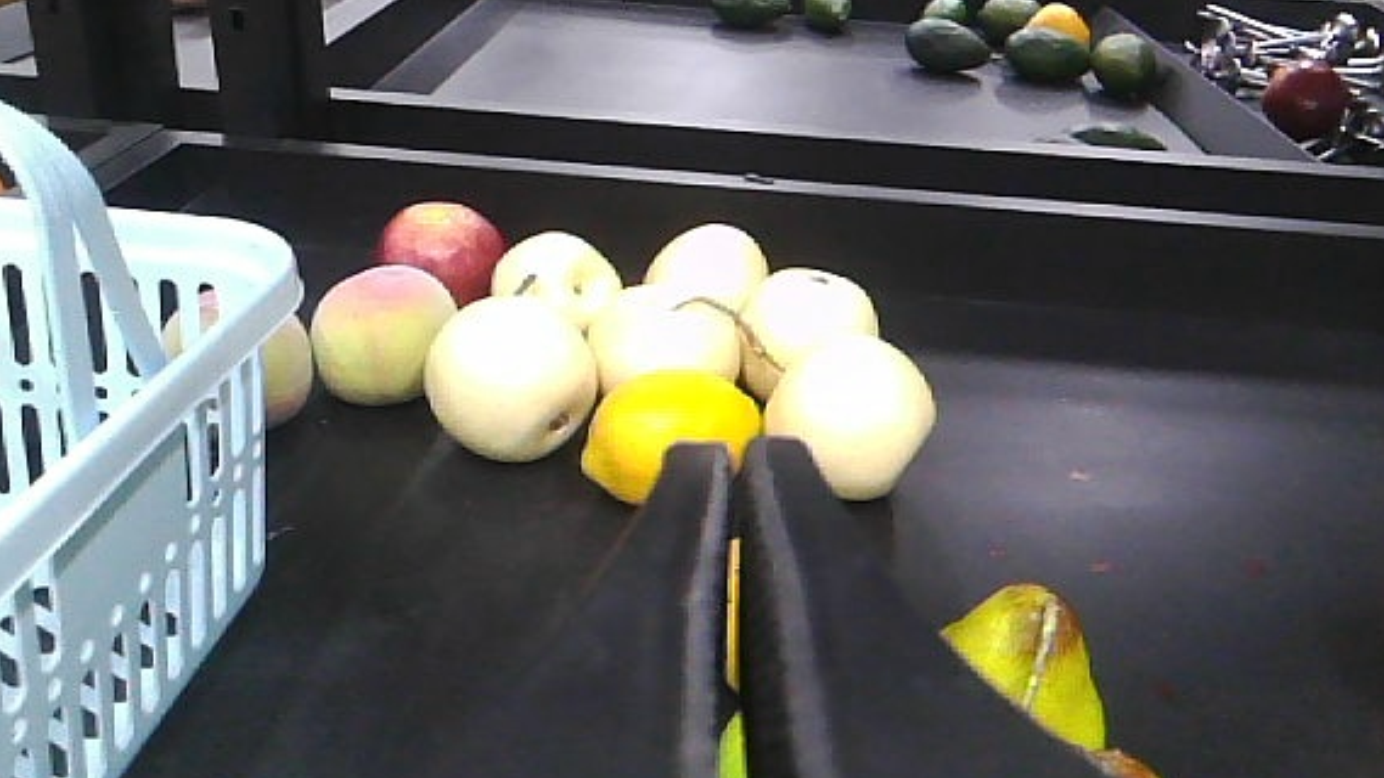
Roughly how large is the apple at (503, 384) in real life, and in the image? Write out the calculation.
True span ≈ 8.1 cm
Endpoints: (451, 437), (568, 320)
Span in pixels = √((568 − 451)² + (437 − 320)²) = 165 px
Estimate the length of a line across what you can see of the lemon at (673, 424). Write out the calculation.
True span ≈ 8.5 cm
Endpoints: (582, 461), (745, 396)
Span in pixels = √((745 − 582)² + (461 − 396)²) = 175 px
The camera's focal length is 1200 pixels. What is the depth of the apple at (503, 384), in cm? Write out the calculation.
Depth = focal length × true span / span in pixels = 1200 × 8.1 / 165 = 58.9 cm
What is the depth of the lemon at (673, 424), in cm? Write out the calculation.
Depth = focal length × true span / span in pixels = 1200 × 8.5 / 175 = 58.3 cm
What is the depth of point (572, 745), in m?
0.067
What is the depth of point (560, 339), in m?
0.610
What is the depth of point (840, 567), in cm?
9.1
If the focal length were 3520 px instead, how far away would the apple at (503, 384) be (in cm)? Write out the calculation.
Depth = focal length × true span / span in pixels = 3520 × 8.1 / 165 = 172.8 cm
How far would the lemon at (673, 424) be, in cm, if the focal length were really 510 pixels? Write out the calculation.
Depth = focal length × true span / span in pixels = 510 × 8.5 / 175 = 24.8 cm
